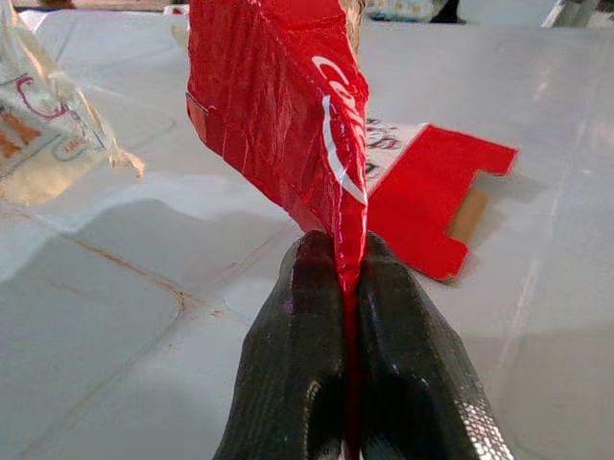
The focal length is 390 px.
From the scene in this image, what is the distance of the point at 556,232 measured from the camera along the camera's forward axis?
0.182 meters

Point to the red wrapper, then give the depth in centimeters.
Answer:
(288, 106), 10.3 centimeters

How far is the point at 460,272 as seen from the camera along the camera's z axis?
0.156 meters

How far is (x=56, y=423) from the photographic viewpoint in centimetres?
11.0

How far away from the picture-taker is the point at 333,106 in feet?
0.292

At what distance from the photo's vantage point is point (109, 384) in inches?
4.68

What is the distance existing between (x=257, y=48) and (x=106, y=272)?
0.336 ft

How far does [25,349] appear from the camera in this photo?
12.5 cm

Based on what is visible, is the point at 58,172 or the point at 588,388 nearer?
the point at 588,388

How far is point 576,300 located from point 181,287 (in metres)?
0.152

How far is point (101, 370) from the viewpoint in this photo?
0.122 metres

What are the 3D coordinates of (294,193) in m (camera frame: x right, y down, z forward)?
(-0.004, -0.009, 0.117)

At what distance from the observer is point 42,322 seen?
133mm

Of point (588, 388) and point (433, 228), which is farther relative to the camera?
point (433, 228)

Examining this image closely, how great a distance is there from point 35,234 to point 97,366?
0.075m

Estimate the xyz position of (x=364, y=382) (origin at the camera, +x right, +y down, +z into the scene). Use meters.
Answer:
(0.010, 0.026, 0.064)

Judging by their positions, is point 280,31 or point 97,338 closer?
point 280,31
